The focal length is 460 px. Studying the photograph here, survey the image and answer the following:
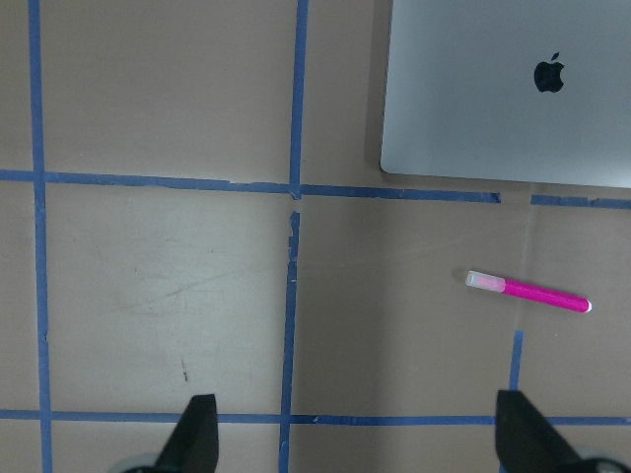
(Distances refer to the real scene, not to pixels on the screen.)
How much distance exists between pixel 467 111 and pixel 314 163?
15.5 cm

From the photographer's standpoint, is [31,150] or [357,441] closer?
[31,150]

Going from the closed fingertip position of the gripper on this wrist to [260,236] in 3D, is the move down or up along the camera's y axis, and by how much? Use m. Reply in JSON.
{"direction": "up", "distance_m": 0.060}

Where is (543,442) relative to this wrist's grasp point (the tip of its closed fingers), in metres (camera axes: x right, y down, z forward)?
(0.044, -0.006, -0.045)

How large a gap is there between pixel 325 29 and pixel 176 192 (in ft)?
0.686

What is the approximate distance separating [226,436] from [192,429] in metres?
0.392

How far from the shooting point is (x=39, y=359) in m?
0.454

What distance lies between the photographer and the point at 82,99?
16.66 inches

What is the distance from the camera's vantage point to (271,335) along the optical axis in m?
0.466

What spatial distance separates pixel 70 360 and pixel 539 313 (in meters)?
0.483

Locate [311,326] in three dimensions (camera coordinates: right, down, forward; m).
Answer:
(-0.007, 0.090, 0.467)

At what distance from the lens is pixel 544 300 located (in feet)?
1.528

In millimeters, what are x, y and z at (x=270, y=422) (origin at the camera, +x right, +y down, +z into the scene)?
(-50, 192, 478)

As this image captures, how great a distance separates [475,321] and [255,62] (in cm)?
33.9

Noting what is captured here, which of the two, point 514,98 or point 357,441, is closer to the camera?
point 514,98

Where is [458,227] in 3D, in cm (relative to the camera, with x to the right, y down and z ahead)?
(14.2, -1.1, 46.2)

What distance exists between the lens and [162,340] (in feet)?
1.508

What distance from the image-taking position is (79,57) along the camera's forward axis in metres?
0.418

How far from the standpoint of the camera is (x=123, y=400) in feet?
1.529

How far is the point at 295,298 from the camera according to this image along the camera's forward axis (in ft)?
1.515

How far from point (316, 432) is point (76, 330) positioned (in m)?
0.266

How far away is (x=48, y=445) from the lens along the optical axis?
467mm

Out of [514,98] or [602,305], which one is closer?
[514,98]

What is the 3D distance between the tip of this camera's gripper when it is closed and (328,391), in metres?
0.334

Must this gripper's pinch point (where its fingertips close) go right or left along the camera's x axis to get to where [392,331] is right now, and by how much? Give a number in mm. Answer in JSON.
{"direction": "right", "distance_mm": 65}
